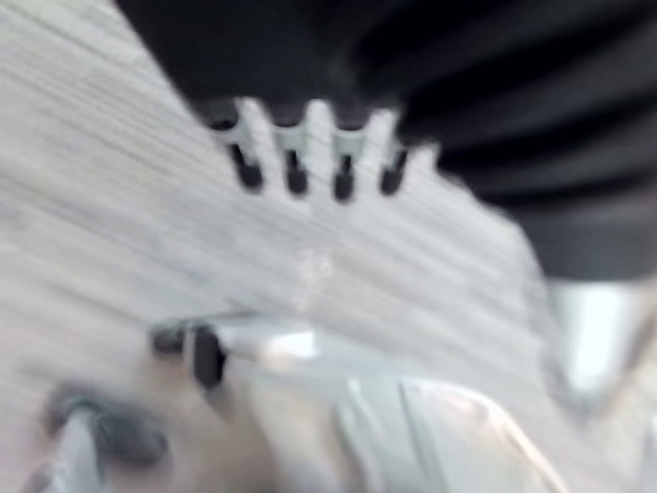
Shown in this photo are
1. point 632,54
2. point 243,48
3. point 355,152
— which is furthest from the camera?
point 355,152

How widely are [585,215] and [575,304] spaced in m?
0.063

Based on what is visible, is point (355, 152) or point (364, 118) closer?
point (364, 118)

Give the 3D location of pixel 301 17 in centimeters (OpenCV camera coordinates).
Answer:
(-0.7, -4.6, 6.0)

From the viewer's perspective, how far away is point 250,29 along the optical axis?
0.209 ft

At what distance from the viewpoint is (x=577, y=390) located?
14.5 centimetres

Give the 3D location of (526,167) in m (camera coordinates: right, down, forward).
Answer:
(0.040, -0.019, 0.066)

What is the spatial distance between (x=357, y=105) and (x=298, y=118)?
1.21 inches

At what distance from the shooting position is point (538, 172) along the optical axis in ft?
0.217

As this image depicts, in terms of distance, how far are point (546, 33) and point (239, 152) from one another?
0.391ft

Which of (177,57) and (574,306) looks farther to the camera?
(574,306)

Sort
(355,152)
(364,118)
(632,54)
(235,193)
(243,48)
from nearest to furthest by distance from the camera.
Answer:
(632,54) → (243,48) → (364,118) → (355,152) → (235,193)

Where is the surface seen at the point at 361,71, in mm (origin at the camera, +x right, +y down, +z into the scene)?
(5, -39, 66)

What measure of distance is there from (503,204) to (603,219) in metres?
0.029

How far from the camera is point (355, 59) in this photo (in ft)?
0.208

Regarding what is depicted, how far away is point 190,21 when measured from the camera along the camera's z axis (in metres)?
0.067

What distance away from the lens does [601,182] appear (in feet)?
0.216

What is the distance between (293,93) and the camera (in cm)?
8.2

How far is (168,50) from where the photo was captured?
7.4cm

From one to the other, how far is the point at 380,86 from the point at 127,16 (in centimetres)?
5.9

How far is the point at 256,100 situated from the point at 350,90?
0.103 ft

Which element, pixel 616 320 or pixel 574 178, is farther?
pixel 616 320

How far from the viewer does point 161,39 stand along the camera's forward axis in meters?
0.070
